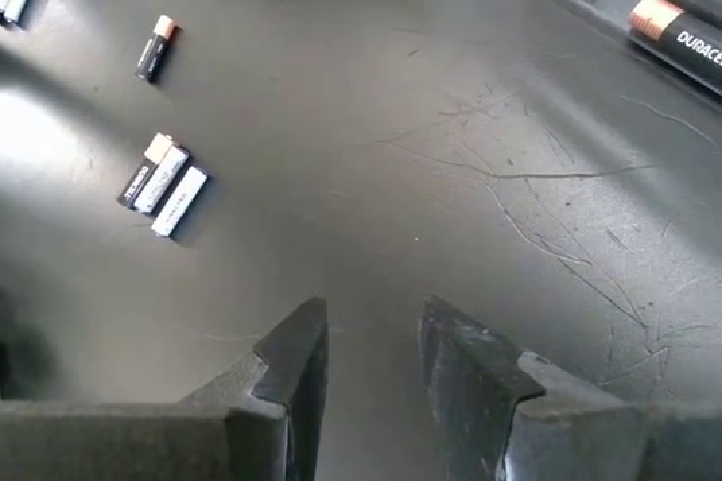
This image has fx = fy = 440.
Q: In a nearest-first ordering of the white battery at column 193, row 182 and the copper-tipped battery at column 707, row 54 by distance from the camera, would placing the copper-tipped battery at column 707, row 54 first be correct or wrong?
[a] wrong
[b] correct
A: [b]
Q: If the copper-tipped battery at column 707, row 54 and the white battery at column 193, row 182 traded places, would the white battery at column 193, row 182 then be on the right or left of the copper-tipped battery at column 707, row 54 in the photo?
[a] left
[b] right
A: [b]
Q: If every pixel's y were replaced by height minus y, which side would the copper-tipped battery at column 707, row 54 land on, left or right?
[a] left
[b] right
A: [b]
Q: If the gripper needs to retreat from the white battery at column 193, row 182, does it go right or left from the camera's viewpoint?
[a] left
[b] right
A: [b]
